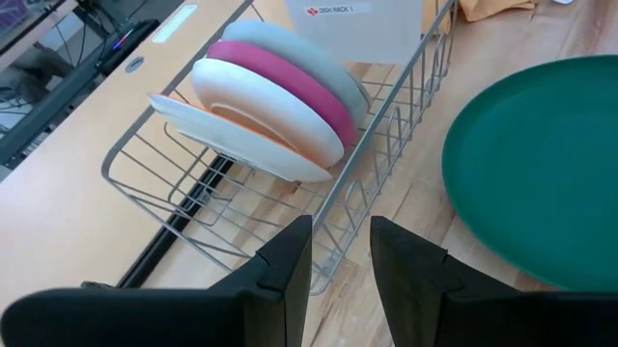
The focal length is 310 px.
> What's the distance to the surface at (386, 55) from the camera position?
40.8 centimetres
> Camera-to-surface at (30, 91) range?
223.1 centimetres
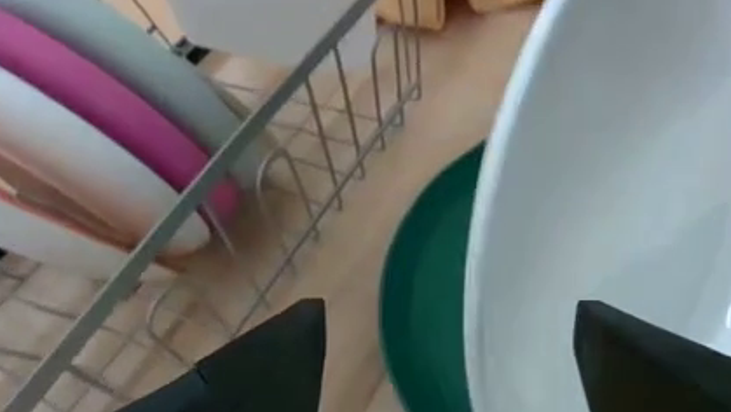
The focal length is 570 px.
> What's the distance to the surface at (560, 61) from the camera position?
14.6 centimetres
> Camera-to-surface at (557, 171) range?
16.4 centimetres
